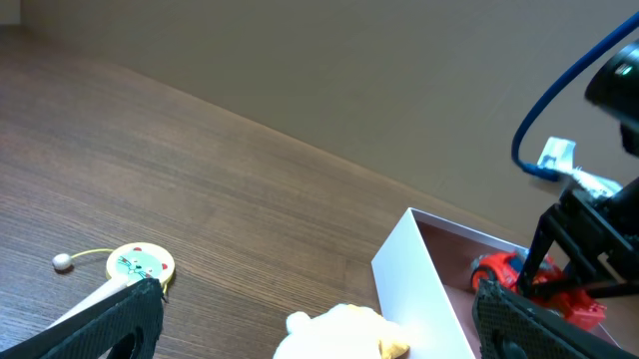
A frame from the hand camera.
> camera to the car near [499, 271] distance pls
Approx. 327 mm
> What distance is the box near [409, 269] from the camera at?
Approx. 305 mm
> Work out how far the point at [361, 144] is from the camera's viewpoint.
Approx. 620 mm
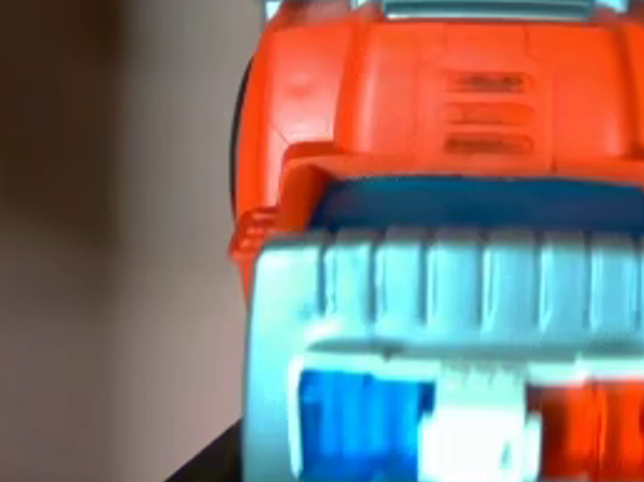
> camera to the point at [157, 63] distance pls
Approx. 184 mm
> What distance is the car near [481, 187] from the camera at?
Approx. 76 mm
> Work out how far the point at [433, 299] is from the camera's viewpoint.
Approx. 66 mm
